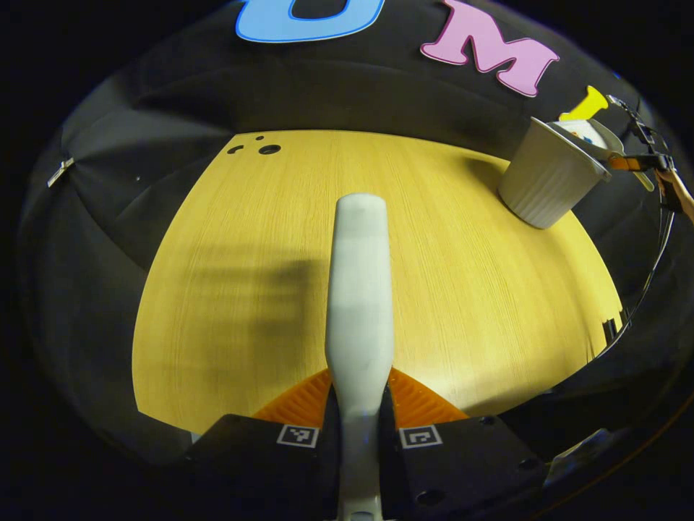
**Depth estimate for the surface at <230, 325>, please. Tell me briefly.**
243mm from the camera.

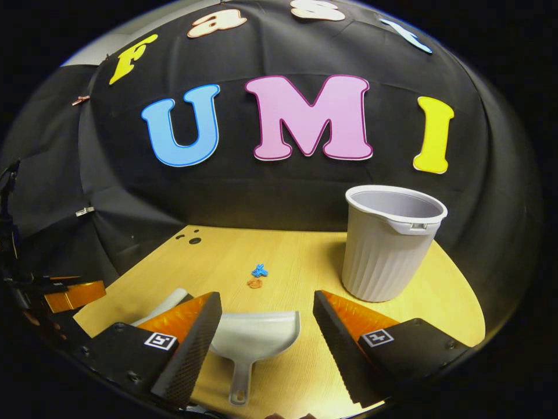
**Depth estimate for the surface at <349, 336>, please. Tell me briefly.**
74mm from the camera.

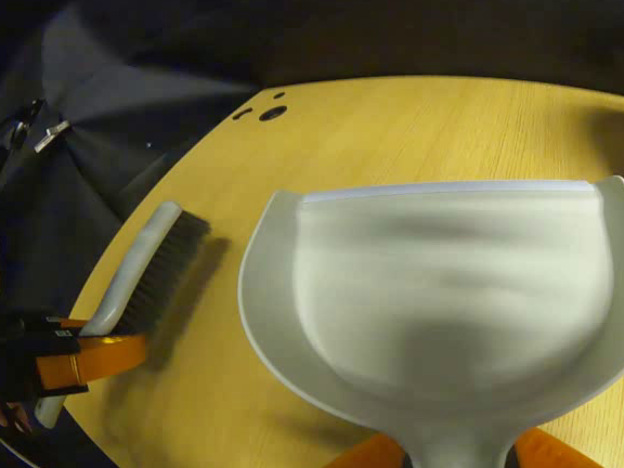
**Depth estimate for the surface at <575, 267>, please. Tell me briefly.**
129mm from the camera.

